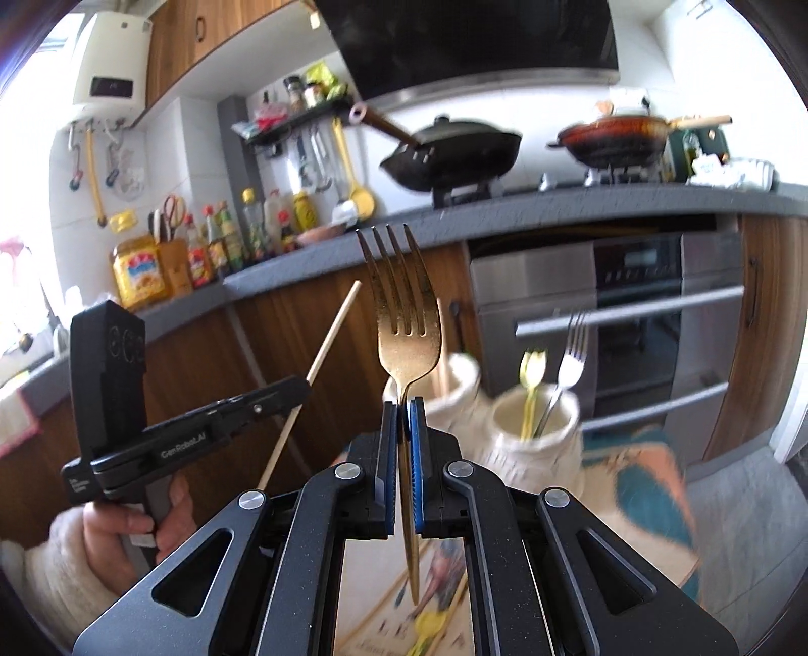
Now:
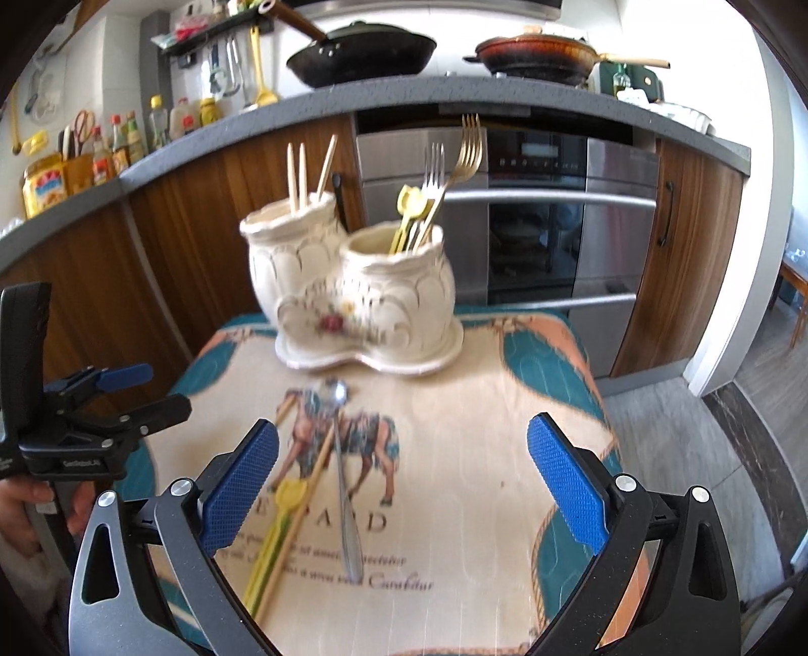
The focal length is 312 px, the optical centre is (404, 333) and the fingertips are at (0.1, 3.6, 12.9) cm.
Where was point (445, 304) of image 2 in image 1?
[574, 467]
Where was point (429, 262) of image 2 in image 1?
[567, 440]
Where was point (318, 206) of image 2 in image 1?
[466, 389]
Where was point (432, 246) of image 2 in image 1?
[570, 427]
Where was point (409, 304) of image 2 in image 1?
[548, 477]
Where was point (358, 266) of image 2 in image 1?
[506, 448]
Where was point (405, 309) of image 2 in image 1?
[544, 482]
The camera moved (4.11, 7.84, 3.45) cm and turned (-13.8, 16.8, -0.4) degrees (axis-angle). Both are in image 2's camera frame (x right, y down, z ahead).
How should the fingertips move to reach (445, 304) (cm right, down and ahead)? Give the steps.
In image 1: (574, 467)
Lens distortion: too large to triangulate
Depth ≈ 23.7 cm
Right of the camera = (x - centre x) · depth / focal length = (445 - 404) · 23.7 / 312 = 3.1 cm
Down from the camera = (y - centre y) · depth / focal length = (304 - 333) · 23.7 / 312 = -2.2 cm
From the fingertips = (right, down, depth) - fingertips = (3.1, -2.2, 23.7) - (0.1, 3.6, 12.9) = (3.0, -5.8, 10.8) cm
Between the fingers? no
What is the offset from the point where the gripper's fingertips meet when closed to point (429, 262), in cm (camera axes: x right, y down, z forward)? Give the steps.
In image 1: (567, 440)
Lens distortion: too large to triangulate
Depth ≈ 21.5 cm
Right of the camera = (x - centre x) · depth / focal length = (429 - 404) · 21.5 / 312 = 1.7 cm
Down from the camera = (y - centre y) · depth / focal length = (262 - 333) · 21.5 / 312 = -4.9 cm
From the fingertips = (right, down, depth) - fingertips = (1.7, -4.9, 21.5) - (0.1, 3.6, 12.9) = (1.6, -8.5, 8.6) cm
Between the fingers? no
